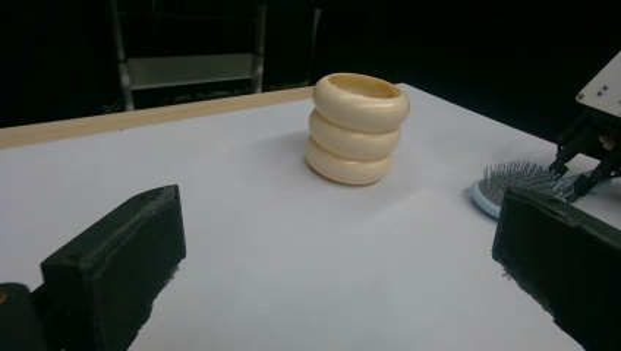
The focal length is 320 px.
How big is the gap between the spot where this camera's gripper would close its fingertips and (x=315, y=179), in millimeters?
239

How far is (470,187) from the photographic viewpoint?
39.1 centimetres

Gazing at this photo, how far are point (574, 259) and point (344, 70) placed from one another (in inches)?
66.97

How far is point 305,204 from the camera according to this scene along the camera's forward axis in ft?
1.031

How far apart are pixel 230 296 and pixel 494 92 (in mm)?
1331

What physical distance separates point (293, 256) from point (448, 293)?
0.126 m

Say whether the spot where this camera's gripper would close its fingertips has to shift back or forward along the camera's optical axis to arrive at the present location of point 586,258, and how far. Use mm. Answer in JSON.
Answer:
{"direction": "back", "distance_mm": 49}

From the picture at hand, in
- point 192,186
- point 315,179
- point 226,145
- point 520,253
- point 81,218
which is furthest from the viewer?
point 226,145

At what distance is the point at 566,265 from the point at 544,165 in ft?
1.647

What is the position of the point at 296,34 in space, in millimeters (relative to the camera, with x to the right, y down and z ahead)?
(-102, -1038, 2325)

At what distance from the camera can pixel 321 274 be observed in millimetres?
246

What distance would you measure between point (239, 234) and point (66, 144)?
0.226 metres

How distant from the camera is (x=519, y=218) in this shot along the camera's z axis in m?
0.079

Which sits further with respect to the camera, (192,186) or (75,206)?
(192,186)

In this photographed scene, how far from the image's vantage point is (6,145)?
34.6cm

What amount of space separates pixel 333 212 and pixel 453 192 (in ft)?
0.533

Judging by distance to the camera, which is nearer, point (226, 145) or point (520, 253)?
point (520, 253)

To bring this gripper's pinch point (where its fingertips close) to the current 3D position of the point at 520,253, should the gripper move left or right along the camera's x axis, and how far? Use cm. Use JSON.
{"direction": "right", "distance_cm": 4.3}

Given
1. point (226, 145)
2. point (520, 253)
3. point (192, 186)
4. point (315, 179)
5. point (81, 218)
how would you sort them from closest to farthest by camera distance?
point (520, 253) < point (81, 218) < point (192, 186) < point (315, 179) < point (226, 145)

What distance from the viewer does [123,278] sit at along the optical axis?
2.48 inches

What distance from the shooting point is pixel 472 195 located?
367 millimetres

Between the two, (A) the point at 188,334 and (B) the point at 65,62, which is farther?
(B) the point at 65,62

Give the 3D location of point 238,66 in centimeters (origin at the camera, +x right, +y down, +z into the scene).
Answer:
(-41.6, -62.8, 182.1)

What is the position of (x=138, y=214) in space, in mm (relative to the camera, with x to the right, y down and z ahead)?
(-38, 9, 70)

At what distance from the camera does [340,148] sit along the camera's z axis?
0.324 metres

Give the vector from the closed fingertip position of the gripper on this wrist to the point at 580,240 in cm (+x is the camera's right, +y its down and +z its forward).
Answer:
(4.7, 0.6, -4.8)

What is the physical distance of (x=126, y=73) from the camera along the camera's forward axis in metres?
1.422
